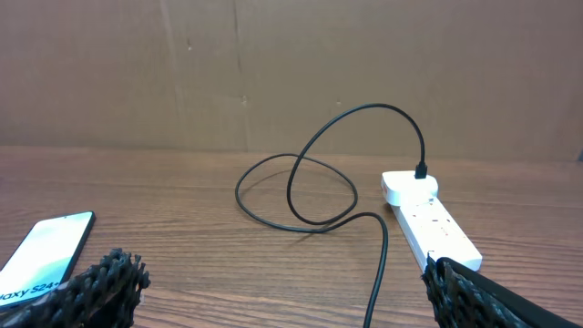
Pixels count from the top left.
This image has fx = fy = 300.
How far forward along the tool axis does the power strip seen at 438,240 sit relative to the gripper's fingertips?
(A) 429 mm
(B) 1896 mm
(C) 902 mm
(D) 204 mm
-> D
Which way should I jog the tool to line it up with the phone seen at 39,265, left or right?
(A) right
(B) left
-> B
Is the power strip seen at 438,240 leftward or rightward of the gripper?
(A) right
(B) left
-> A
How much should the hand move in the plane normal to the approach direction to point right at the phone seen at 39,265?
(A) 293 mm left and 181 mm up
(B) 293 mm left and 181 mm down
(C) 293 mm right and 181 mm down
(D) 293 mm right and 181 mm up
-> B
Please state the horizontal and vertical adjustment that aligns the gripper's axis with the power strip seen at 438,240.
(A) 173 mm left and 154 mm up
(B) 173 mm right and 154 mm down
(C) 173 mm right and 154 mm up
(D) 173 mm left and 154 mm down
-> B
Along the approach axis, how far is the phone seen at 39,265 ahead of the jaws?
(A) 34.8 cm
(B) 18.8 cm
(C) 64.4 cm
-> B
